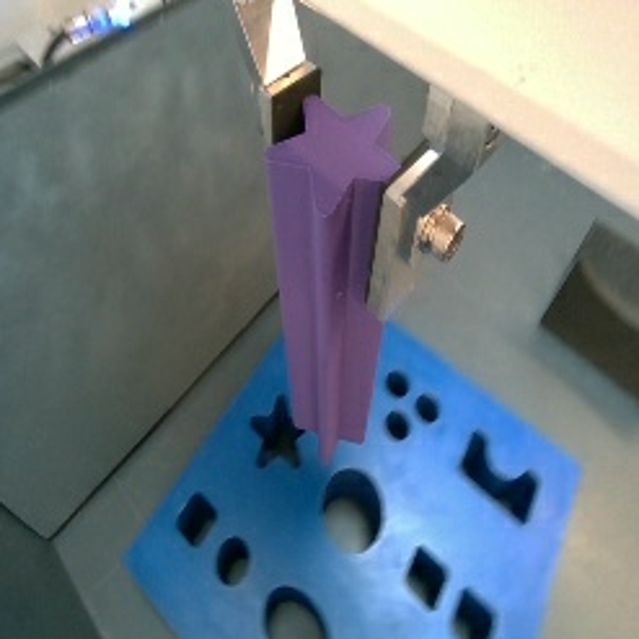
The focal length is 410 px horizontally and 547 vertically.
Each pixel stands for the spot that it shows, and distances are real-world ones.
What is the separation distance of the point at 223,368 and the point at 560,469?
0.916 ft

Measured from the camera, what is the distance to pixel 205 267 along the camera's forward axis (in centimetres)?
36.4

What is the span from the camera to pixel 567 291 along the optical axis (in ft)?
1.215

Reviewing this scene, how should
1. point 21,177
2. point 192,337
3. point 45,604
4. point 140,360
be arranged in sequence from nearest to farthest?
point 45,604, point 21,177, point 140,360, point 192,337

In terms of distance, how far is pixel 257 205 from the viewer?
0.391 meters

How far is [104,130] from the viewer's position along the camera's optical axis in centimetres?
31.3

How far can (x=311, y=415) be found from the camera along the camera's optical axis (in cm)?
20.2

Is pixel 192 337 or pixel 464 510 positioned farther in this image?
pixel 192 337

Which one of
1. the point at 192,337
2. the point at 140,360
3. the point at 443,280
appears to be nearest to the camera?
the point at 140,360

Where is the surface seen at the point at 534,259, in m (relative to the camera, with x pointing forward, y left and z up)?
(0.446, -0.235, 0.049)

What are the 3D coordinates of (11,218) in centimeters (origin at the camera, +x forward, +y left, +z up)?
(28.1, 21.9, 5.4)

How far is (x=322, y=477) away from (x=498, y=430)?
134 mm

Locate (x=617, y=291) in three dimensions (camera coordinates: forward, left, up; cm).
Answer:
(41.9, -30.6, 2.2)

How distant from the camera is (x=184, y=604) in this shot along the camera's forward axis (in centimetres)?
24.5

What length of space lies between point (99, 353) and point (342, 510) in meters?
0.214

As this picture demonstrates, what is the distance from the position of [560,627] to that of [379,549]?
14.7cm

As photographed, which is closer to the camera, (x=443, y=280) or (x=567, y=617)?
(x=567, y=617)

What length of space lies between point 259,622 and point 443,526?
0.127m

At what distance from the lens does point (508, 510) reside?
311mm

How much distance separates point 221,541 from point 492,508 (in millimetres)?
184

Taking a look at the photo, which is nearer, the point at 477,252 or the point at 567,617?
the point at 567,617

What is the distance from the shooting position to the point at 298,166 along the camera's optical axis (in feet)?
0.413

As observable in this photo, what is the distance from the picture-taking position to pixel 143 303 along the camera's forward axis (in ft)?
1.096
